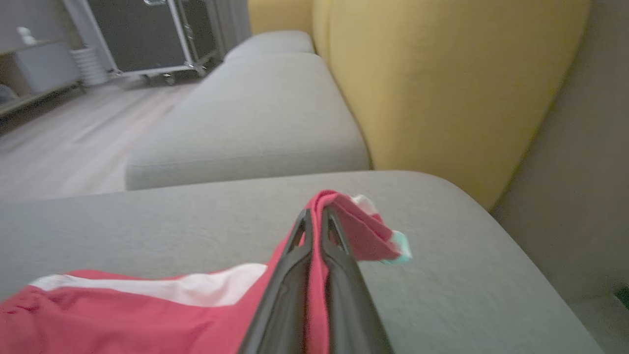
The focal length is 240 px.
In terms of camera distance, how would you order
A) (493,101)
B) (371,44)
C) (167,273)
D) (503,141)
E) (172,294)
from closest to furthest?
(172,294) → (167,273) → (493,101) → (503,141) → (371,44)

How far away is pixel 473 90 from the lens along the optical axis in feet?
1.307

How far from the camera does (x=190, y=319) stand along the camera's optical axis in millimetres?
176

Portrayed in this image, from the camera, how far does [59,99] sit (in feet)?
7.316

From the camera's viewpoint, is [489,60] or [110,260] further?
[489,60]

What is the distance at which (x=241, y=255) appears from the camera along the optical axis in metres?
0.253

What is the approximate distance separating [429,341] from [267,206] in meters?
0.225

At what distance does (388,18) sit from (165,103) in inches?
79.14

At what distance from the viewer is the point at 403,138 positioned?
481mm

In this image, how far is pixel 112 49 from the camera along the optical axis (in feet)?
6.689

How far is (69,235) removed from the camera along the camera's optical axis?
28.7 centimetres

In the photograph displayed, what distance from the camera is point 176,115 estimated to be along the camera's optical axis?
0.664 metres

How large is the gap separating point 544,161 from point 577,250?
0.182 m

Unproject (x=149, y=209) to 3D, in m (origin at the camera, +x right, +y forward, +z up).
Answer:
(-0.224, 0.324, -0.016)

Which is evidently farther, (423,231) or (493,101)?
(493,101)

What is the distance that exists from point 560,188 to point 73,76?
341.3 centimetres

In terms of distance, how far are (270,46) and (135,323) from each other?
177.1cm

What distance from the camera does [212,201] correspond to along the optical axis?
0.331 metres

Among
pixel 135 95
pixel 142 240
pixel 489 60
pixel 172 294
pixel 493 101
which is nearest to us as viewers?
pixel 172 294

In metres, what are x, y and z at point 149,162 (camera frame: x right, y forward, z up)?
(-0.362, 0.521, 0.076)

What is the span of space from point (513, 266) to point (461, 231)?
0.060 m

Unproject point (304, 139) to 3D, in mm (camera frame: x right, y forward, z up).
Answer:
(-24, 540, 128)

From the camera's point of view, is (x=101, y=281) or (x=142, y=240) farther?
(x=142, y=240)
